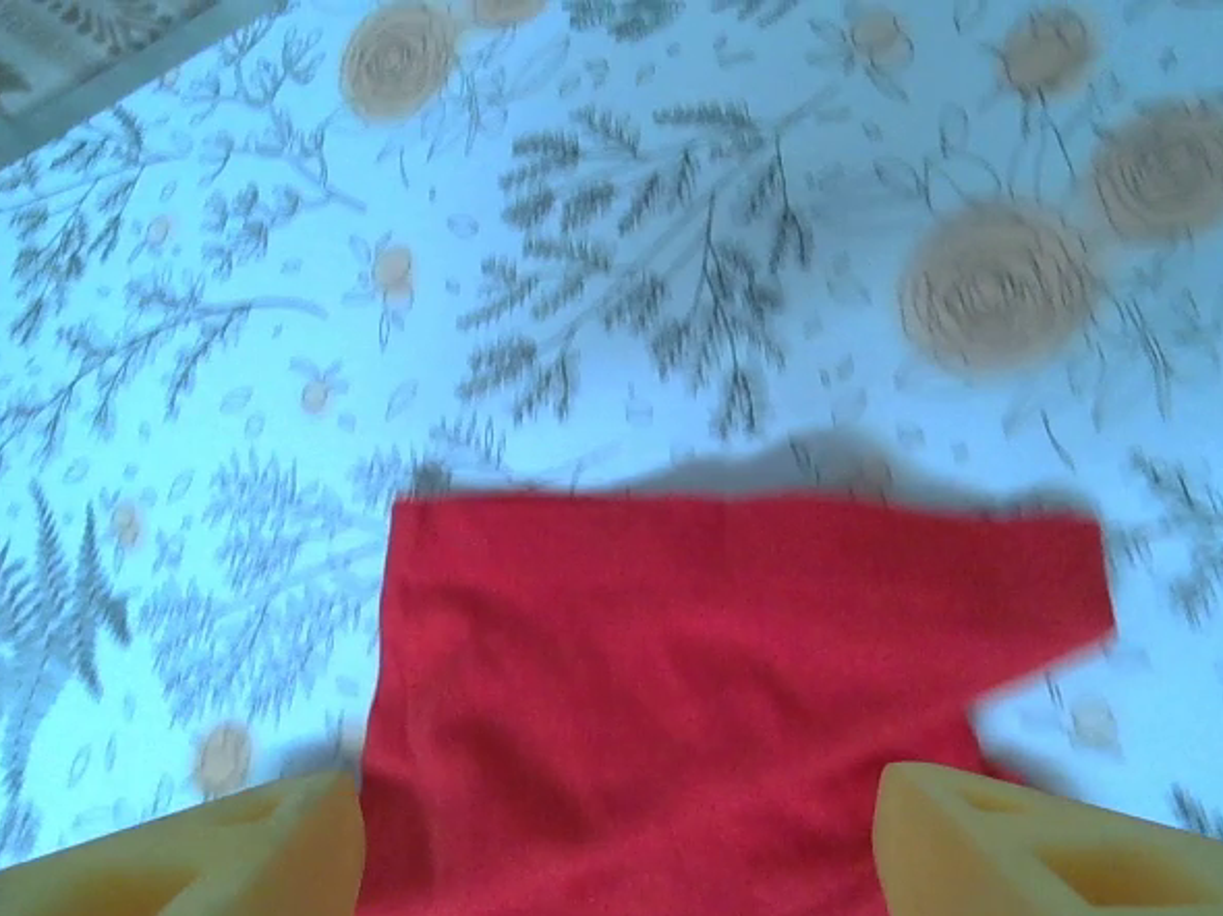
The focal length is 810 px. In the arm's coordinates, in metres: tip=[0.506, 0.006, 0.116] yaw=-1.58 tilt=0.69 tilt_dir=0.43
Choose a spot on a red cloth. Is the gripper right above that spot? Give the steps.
Red cloth: at (647, 705)
Spot straight below the gripper: (751, 724)
Offset right in the image ≈ -0.024 m
Offset up in the image ≈ 0.004 m
Image right, in the arm's axes = (cos(yaw), sin(yaw)) = (cos(-1.58), sin(-1.58)) = (-0.009, -1.000)
Image up, in the arm's axes = (-sin(yaw), cos(yaw)) = (1.000, -0.009)
Move = offset right × image right + offset up × image up = -0.024 × (-0.009, -1.000) + 0.004 × (1.000, -0.009) = (0.004, 0.024) m
New position = tip + move = (0.506, 0.006) + (0.004, 0.024) = (0.510, 0.030) m
Length of the move = √(0.004² + 0.024²) = 0.024 m
Lined up (within 0.02 m)? 0.024 ≥ 0.02, so no
